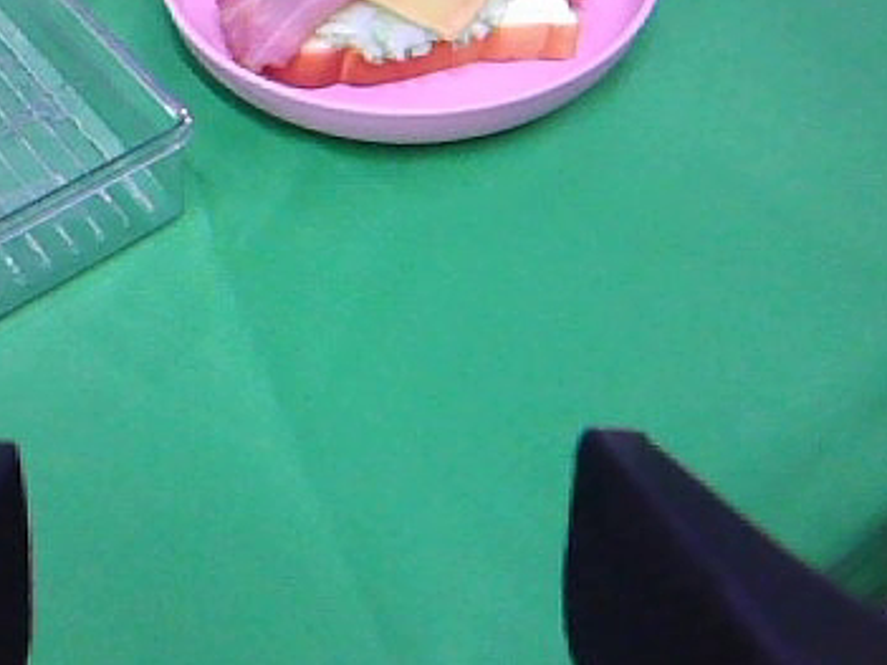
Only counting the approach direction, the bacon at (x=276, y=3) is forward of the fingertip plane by 398 mm.
